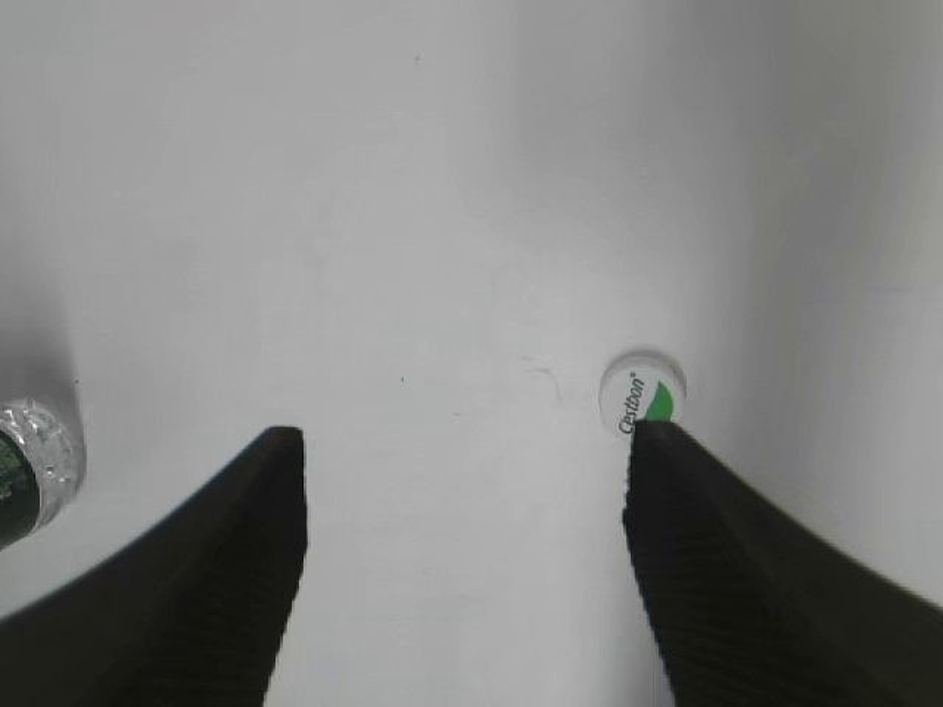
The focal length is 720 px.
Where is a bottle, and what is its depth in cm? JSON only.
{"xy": [40, 452], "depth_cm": 32.3}
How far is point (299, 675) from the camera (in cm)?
34.3
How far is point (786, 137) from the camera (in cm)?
24.4
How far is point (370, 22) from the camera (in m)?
0.269
